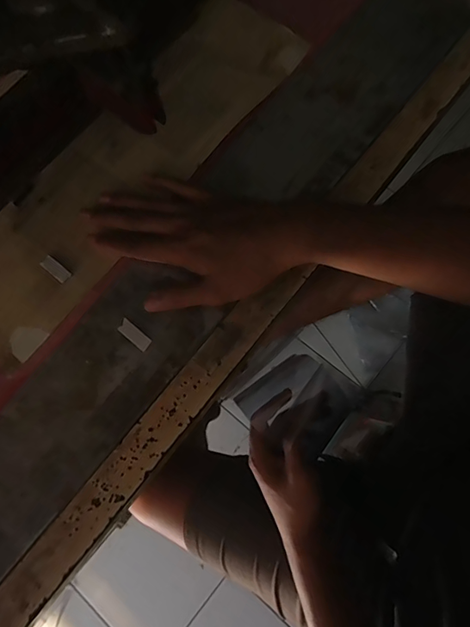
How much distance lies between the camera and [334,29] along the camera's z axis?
454 millimetres

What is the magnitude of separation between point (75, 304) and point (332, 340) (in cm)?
94.3

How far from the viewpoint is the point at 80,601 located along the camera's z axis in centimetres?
109.6

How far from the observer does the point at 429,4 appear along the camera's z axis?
45.9 centimetres

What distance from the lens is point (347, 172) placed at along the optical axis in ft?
1.310

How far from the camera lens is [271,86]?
433 millimetres

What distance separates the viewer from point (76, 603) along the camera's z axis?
1094 mm

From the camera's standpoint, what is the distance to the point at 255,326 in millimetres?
364

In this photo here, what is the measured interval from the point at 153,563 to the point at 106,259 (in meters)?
1.031

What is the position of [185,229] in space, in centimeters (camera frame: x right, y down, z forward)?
(-4.2, -7.0, 35.0)

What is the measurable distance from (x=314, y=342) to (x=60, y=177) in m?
0.970

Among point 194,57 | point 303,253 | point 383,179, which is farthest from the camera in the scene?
point 194,57

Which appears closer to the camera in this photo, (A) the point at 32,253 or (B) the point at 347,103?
(A) the point at 32,253

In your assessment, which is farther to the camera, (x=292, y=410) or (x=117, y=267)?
(x=292, y=410)

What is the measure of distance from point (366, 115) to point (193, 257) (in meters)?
0.236

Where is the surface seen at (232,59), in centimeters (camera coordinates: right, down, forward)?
(-0.3, -27.1, 44.6)

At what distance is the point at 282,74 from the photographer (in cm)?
43.6

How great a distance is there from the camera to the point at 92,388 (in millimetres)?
350

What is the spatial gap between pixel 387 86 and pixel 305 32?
0.116 metres

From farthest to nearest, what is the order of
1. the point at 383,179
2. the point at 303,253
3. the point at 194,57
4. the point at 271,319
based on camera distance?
1. the point at 194,57
2. the point at 383,179
3. the point at 271,319
4. the point at 303,253

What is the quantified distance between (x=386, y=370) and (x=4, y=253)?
1.116 meters

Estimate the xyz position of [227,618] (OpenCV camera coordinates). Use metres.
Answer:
(-0.019, 0.794, 1.088)

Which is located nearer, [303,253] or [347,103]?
[303,253]
